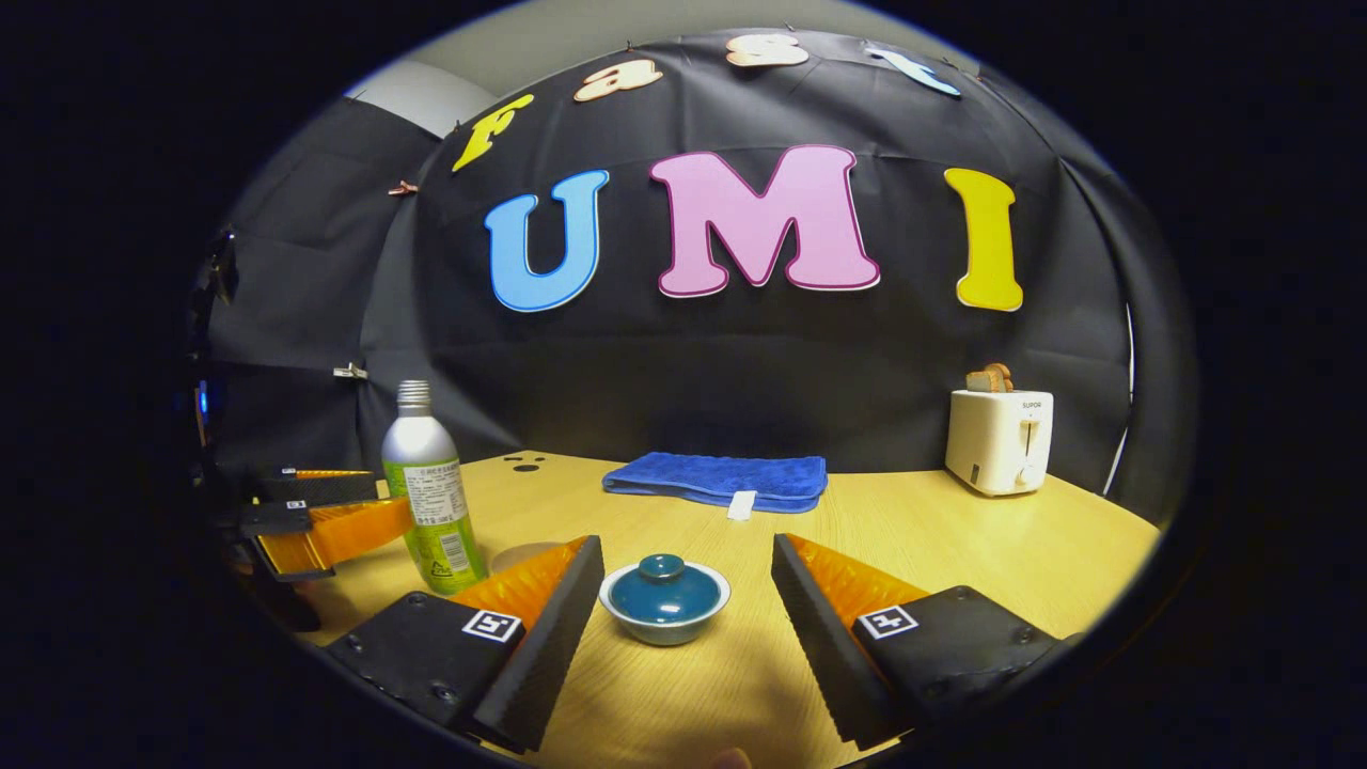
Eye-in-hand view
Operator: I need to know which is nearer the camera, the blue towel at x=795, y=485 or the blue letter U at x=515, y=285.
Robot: the blue towel
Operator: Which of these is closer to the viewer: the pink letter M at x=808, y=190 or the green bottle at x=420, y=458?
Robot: the green bottle
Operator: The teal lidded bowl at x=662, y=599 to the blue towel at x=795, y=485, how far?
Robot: about 320 mm
